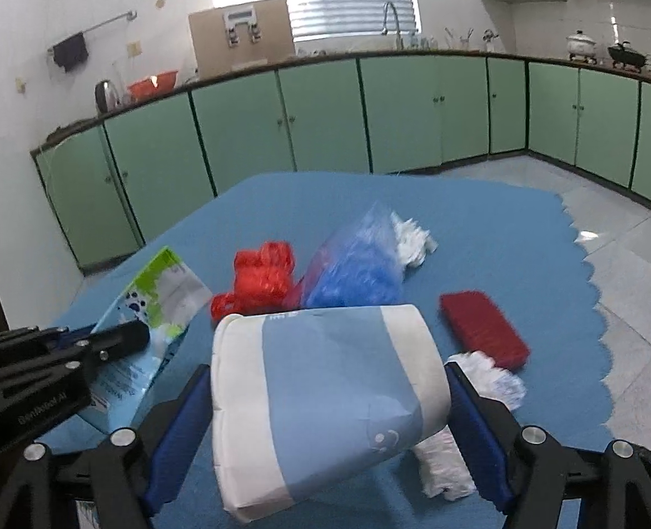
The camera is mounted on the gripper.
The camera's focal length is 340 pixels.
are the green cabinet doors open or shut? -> the green cabinet doors are shut.
What is the distance between the camera and the blue-and-white paper cup at 322,398? Round it. Spell it out. -> Ten centimetres.
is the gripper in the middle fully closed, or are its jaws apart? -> its jaws are apart, with a blue and white object between them.
Tell me the distance from the viewpoint to the blue table at 495,242. Round it. Spell it out. -> Thirty-three centimetres.
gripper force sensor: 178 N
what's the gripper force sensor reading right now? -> the gripper force sensor reads 178 N.
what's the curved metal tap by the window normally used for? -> running water into a sink
